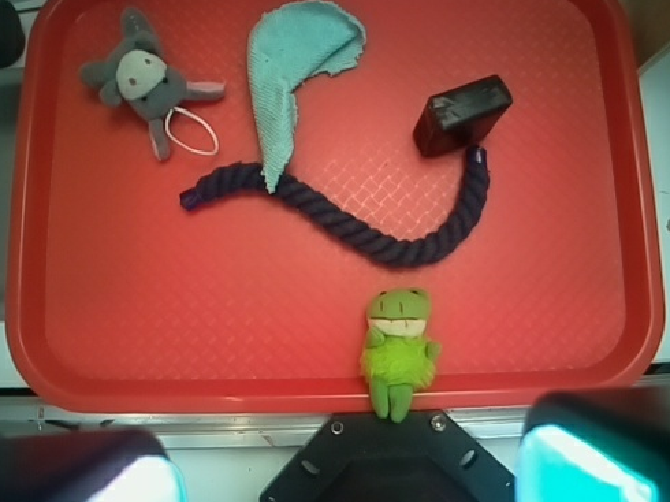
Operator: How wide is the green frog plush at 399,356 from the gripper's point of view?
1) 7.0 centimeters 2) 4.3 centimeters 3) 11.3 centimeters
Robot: 2
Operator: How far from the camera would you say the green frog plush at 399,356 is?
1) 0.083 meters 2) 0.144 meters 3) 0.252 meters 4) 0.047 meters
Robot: 3
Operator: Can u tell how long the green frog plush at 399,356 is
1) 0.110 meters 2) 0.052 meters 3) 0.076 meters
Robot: 3
